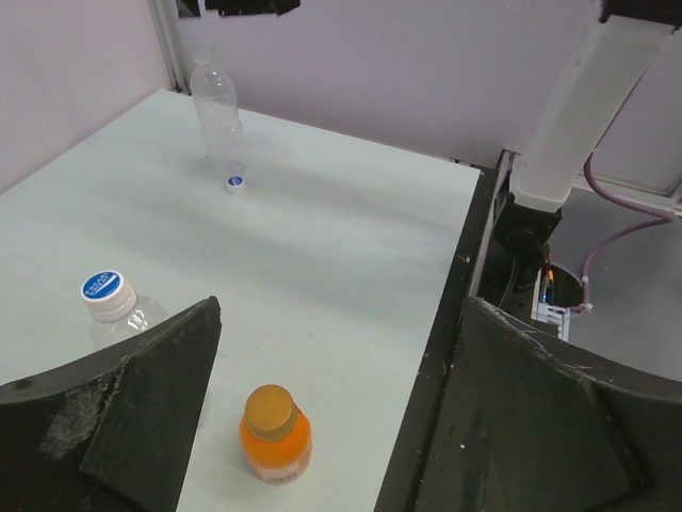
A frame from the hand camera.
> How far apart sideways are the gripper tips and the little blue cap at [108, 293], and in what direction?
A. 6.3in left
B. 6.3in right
A.
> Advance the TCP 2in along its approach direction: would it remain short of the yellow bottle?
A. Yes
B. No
B.
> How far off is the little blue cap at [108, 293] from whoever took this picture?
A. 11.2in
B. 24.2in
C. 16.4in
A.
